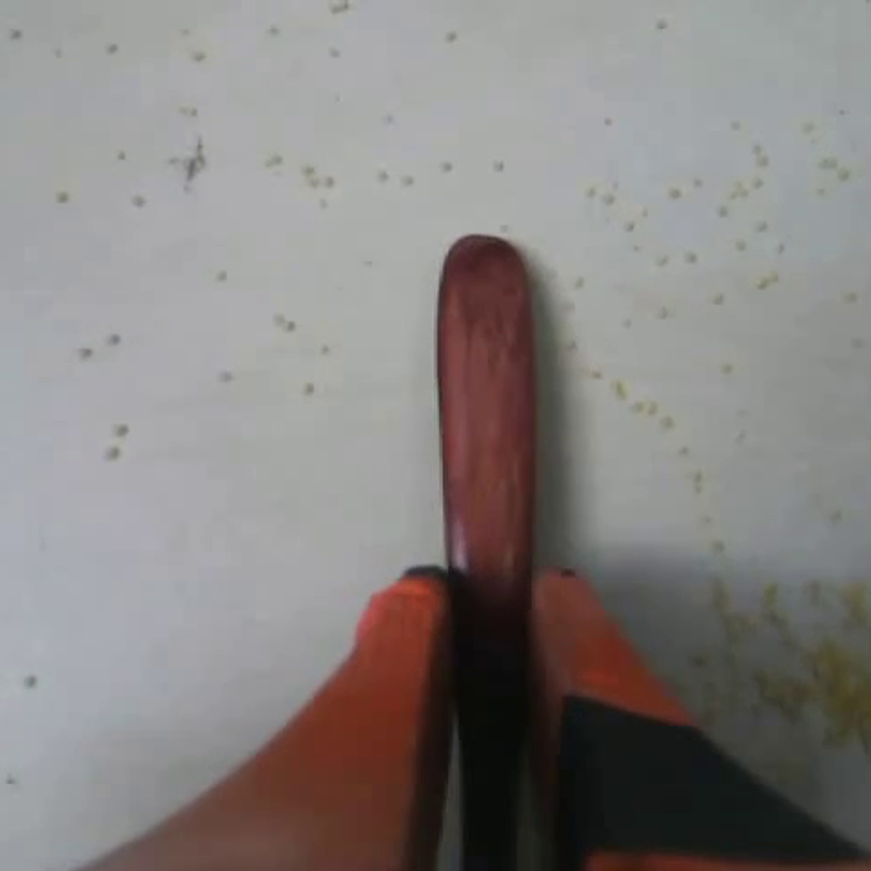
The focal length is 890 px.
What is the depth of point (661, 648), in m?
0.130
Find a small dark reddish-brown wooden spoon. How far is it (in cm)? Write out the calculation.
Pixel: (485, 371)
Opposite edges: (447, 553), (530, 553)
Apparent size = 530 - 447 = 83 px
Actual size ~ 1.0 cm
Distance = focal length * actual size / apparent size = 890 * 1.0 / 83 = 10.7 cm
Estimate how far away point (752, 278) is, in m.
0.140
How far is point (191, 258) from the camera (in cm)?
13.6
